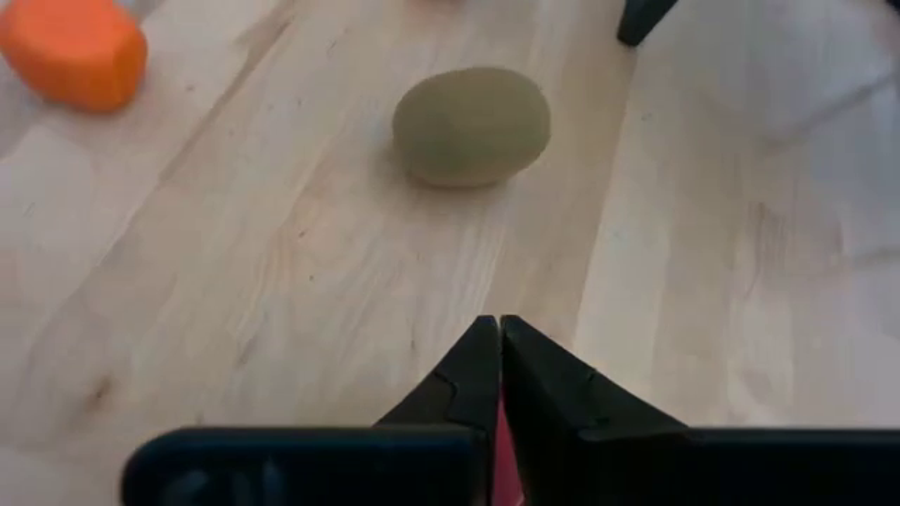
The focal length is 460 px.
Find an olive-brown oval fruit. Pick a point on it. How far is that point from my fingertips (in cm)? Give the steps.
Where the fingertips would meet: at (496, 333), depth ≈ 10.9 cm
Olive-brown oval fruit: at (473, 113), depth ≈ 18.9 cm
Forward = object depth - fingertip depth = 18.9 - 10.9 = 8.0 cm
Right of the fingertips ≈ -0.2 cm
Down from the fingertips ≈ -7.8 cm
Distance = sqrt(forward^2 + right^2 + down^2) = sqrt(8.0^2 + (-0.2)^2 + (-7.8)^2) = 11.2 cm
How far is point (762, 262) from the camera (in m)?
0.28
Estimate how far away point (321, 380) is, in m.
0.17
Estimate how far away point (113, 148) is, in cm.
17.7
